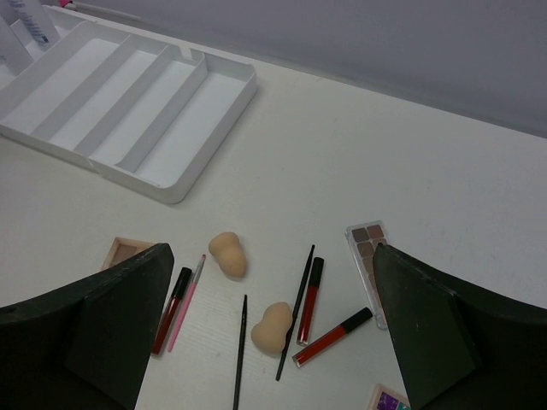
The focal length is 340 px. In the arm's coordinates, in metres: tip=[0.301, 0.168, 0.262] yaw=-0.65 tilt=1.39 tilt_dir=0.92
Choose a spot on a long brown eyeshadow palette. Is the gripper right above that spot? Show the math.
Long brown eyeshadow palette: at (363, 237)
Going straight down, the gripper lands at: (273, 338)
Offset right in the image ≈ 0.117 m
Offset up in the image ≈ 0.128 m
Image right, in the arm's axes = (cos(yaw), sin(yaw)) = (cos(-0.65), sin(-0.65)) = (0.796, -0.605)
Image up, in the arm's axes = (-sin(yaw), cos(yaw)) = (0.605, 0.796)
Move = offset right × image right + offset up × image up = 0.117 × (0.796, -0.605) + 0.128 × (0.605, 0.796) = (0.171, 0.031) m
Goal = tip + move = (0.301, 0.168) + (0.171, 0.031) = (0.472, 0.199) m
Distance to move = √(0.171² + 0.031²) = 0.174 m
Lined up (within 0.02 m)? 0.174 ≥ 0.02, so no
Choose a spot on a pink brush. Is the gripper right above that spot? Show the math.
Pink brush: at (194, 279)
Going straight down, the gripper lands at: (273, 338)
Offset right in the image ≈ -0.096 m
Offset up in the image ≈ 0.072 m
Image right, in the arm's axes = (cos(yaw), sin(yaw)) = (cos(-0.65), sin(-0.65)) = (0.796, -0.605)
Image up, in the arm's axes = (-sin(yaw), cos(yaw)) = (0.605, 0.796)
Move = offset right × image right + offset up × image up = -0.096 × (0.796, -0.605) + 0.072 × (0.605, 0.796) = (-0.033, 0.115) m
Goal = tip + move = (0.301, 0.168) + (-0.033, 0.115) = (0.268, 0.283) m
Distance to move = √((-0.033)² + 0.115²) = 0.120 m
Lined up (within 0.02 m)? 0.120 ≥ 0.02, so no
